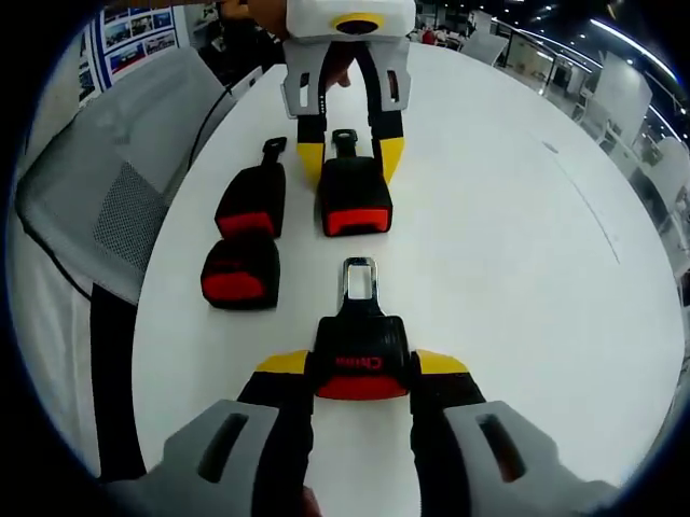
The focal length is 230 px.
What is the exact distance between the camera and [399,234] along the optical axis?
18.1 cm

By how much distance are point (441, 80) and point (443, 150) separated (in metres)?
0.33

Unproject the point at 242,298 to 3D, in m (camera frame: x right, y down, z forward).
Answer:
(-0.068, 0.026, 0.130)

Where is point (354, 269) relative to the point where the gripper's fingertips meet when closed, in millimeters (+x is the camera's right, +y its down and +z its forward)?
(-1, -53, 33)

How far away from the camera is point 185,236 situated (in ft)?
0.59

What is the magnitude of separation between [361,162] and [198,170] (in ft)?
0.72

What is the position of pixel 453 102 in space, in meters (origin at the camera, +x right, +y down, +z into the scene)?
(0.187, -0.282, 0.314)

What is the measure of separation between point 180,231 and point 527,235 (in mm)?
358

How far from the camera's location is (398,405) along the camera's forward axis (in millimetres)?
114

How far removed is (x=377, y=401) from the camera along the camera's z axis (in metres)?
0.12

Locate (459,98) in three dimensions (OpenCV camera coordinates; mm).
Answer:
(214, -311, 328)

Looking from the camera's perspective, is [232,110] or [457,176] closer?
[457,176]

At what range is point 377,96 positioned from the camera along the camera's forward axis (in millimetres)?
144

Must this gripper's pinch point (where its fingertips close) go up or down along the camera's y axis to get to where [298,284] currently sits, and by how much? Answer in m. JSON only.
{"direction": "up", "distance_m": 0.042}

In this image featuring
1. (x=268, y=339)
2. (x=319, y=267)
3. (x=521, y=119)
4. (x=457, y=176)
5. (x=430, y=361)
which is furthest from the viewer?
(x=521, y=119)

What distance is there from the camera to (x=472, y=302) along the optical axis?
15.0 cm

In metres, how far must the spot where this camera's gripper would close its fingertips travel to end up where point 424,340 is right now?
0.05

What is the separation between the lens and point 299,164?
22.9 centimetres

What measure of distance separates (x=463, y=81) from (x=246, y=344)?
2.192ft

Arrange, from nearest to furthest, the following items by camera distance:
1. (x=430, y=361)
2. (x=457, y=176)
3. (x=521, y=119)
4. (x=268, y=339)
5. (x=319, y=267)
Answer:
(x=430, y=361) < (x=268, y=339) < (x=319, y=267) < (x=457, y=176) < (x=521, y=119)

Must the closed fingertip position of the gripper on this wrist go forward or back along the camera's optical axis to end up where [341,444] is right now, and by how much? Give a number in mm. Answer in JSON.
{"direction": "back", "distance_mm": 25}

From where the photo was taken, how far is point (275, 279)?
0.457 feet

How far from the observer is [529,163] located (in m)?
0.25

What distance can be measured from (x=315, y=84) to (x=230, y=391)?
22.0 cm

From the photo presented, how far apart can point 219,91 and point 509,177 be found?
0.53 m

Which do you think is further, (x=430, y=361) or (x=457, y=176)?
(x=457, y=176)

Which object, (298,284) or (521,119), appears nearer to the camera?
(298,284)
